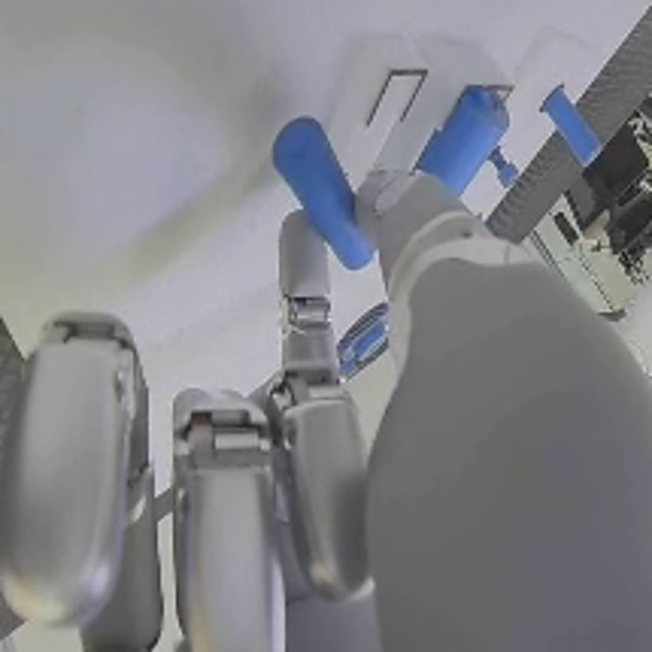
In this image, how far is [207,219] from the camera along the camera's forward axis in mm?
132

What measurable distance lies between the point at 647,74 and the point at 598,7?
0.334 metres

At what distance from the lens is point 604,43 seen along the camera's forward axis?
0.221 metres

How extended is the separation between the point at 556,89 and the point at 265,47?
0.706ft

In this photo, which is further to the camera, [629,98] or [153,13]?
[629,98]

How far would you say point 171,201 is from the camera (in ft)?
0.377

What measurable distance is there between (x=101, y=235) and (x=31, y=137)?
35 millimetres

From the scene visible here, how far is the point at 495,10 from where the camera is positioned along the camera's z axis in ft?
0.440

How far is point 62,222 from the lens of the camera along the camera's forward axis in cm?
9.3

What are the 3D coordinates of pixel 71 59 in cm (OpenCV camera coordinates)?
(-5.1, -4.2, 6.7)

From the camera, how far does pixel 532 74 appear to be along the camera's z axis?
194mm

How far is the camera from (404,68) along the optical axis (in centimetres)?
11.4

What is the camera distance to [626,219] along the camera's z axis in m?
1.577

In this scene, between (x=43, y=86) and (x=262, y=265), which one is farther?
(x=262, y=265)

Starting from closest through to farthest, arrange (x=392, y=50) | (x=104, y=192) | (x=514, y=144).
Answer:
(x=104, y=192) < (x=392, y=50) < (x=514, y=144)

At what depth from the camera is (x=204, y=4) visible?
77 mm

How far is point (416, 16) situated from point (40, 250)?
0.122m

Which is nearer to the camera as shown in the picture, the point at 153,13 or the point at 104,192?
the point at 153,13

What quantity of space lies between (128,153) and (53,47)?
0.103 feet

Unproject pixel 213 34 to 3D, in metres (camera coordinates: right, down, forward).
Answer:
(-0.027, -0.053, 0.084)

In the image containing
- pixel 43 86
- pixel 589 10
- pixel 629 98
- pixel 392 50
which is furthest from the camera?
pixel 629 98

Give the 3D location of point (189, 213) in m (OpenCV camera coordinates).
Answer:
(-0.043, -0.028, 0.124)

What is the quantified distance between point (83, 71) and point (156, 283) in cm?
7.4
